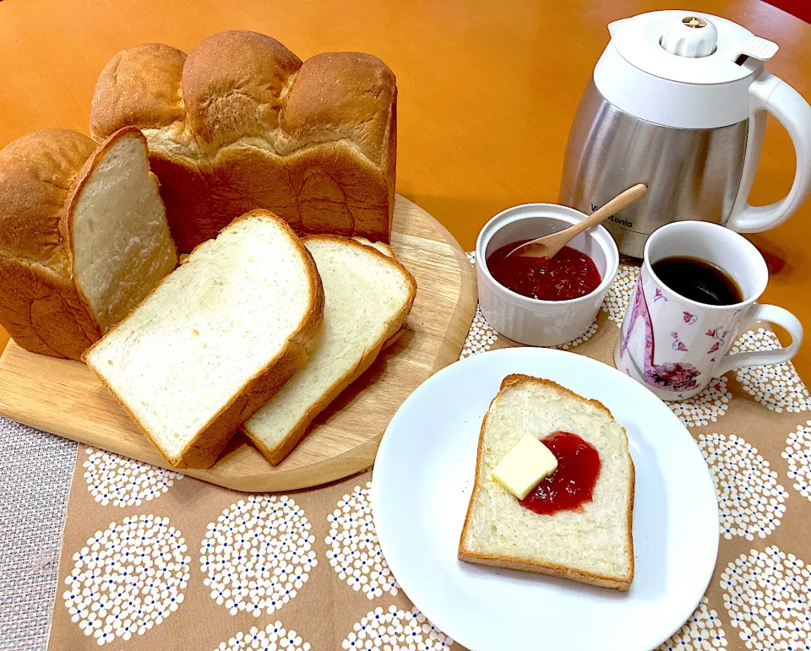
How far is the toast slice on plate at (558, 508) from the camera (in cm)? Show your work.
Edge pixels: (553, 381), (518, 571)
Real size across the line of sight ≈ 11.8 cm
Size in the image = √((553 − 518)² + (571 − 381)²) = 193 px
Focal length ≈ 660 px
Depth = focal length × real size ÷ size in the image = 660 × 11.8 ÷ 193 = 40.4 cm
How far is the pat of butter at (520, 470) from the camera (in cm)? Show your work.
Edge pixels: (545, 446), (506, 489)
Real size across the line of sight ≈ 3.6 cm
Size in the image = √((545 − 506)² + (489 − 446)²) = 58 px
Depth = focal length × real size ÷ size in the image = 660 × 3.6 ÷ 58 = 41.0 cm
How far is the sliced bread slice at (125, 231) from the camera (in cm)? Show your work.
Edge pixels: (134, 128), (102, 334)
Real size across the line of sight ≈ 15.7 cm
Size in the image = √((134 − 102)² + (334 − 128)²) = 208 px
Depth = focal length × real size ÷ size in the image = 660 × 15.7 ÷ 208 = 49.8 cm
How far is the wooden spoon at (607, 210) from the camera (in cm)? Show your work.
Edge pixels: (509, 255), (645, 185)
Real size across the line of sight ≈ 12.0 cm
Size in the image = √((645 − 509)² + (255 − 185)²) = 153 px
Depth = focal length × real size ÷ size in the image = 660 × 12.0 ÷ 153 = 51.8 cm
